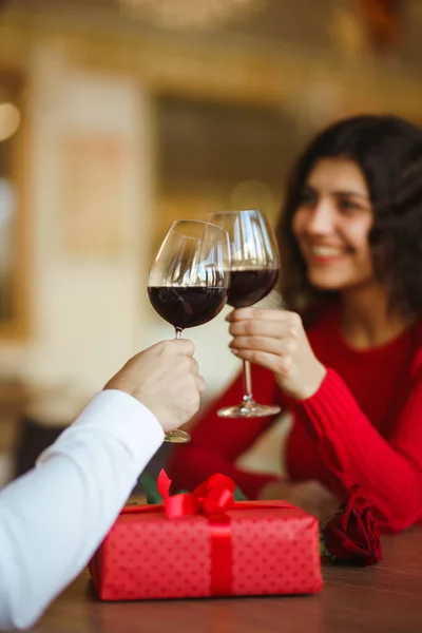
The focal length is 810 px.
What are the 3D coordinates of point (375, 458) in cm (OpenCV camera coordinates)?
(26, 23, 131)

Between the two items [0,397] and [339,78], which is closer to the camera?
[0,397]

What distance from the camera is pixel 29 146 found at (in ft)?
19.4

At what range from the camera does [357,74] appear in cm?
723

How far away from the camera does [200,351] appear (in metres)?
7.16

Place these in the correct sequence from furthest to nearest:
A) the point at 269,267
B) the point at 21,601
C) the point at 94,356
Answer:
the point at 94,356 → the point at 269,267 → the point at 21,601

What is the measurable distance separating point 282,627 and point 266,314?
495 mm

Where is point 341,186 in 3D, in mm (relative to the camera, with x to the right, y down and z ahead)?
(264, -264, 1643)

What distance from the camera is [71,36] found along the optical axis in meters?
5.88

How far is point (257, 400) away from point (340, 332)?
25 centimetres

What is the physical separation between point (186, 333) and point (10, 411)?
93.0 inches

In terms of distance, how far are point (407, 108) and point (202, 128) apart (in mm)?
1997

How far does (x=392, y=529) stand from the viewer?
129cm

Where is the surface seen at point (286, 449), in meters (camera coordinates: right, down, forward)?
(0.17, 0.30, 1.83)

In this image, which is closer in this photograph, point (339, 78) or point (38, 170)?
point (38, 170)

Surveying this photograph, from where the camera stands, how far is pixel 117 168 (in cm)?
631

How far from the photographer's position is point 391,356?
5.75ft

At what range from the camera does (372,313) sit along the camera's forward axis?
5.87 feet

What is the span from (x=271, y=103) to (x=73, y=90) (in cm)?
190

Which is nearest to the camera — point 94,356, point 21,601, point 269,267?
point 21,601

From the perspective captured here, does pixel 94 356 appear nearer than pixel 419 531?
No

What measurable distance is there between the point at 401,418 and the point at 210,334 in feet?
19.0

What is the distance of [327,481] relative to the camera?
1.70 m
